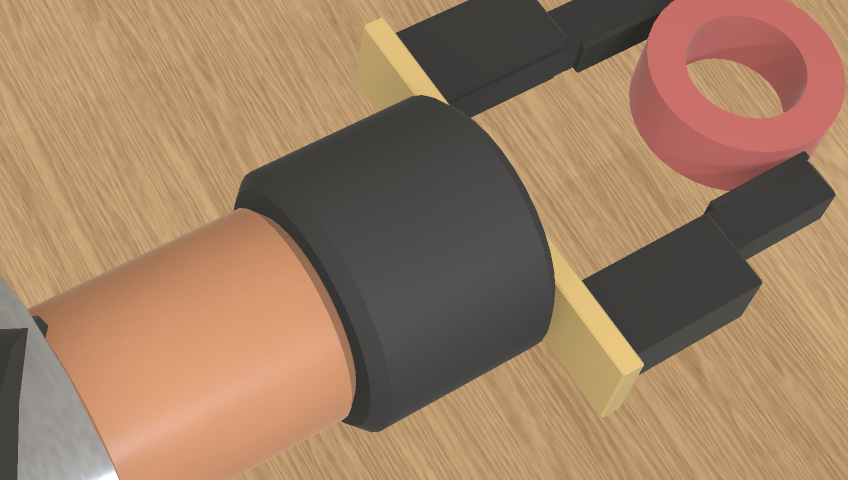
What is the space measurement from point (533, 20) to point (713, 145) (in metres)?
0.056

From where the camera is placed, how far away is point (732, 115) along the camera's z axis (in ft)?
1.403

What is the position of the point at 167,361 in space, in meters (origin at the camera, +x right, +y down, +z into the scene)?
(-0.053, 0.025, 0.355)

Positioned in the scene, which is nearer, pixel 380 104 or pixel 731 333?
pixel 380 104

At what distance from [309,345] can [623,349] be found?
73 millimetres

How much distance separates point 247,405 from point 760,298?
124.8cm

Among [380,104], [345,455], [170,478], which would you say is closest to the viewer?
[170,478]

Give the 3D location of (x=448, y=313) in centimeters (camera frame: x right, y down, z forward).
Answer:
(0.5, 1.6, 37.5)

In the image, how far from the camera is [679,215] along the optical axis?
160.1 centimetres

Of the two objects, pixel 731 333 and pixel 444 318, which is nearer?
pixel 444 318

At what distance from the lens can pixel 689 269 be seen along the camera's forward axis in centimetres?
40.5

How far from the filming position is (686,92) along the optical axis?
1.409 feet

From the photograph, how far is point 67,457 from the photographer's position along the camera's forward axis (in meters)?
0.331

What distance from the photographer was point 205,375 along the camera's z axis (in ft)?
1.173

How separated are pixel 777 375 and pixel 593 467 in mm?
189

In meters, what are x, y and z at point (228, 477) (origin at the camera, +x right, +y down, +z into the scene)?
(-0.043, 0.052, 0.374)

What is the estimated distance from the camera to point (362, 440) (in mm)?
1493

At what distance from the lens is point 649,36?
437mm

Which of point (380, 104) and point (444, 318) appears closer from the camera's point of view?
point (444, 318)

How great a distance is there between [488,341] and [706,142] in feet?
0.271

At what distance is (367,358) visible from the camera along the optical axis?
1.217 feet

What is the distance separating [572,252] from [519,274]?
1.205 metres

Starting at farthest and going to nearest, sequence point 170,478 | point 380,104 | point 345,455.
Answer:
point 345,455 > point 380,104 > point 170,478
